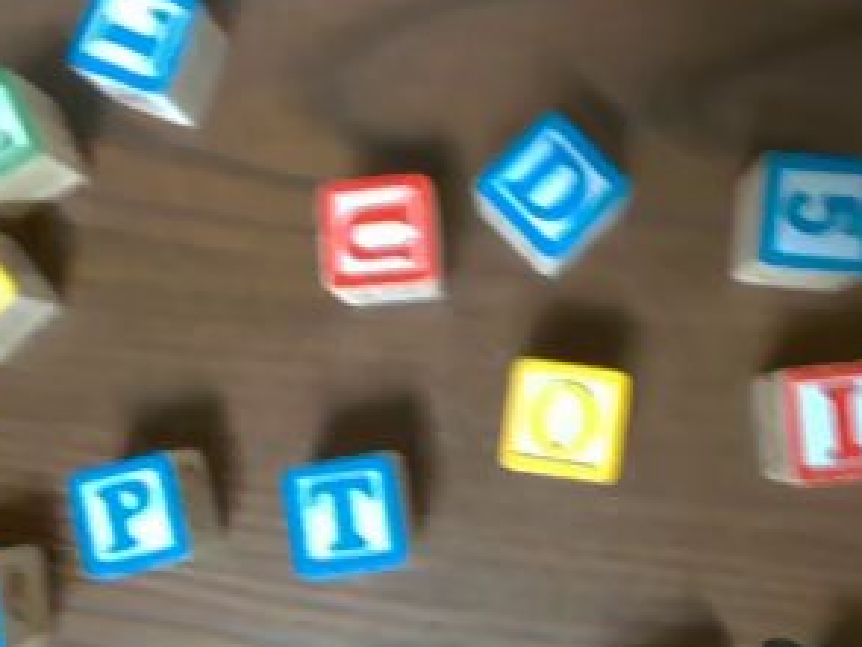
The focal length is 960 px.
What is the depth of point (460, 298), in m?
0.288
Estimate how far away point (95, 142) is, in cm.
30.2
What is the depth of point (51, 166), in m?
0.282
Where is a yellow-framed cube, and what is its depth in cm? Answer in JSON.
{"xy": [563, 419], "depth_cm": 25.3}
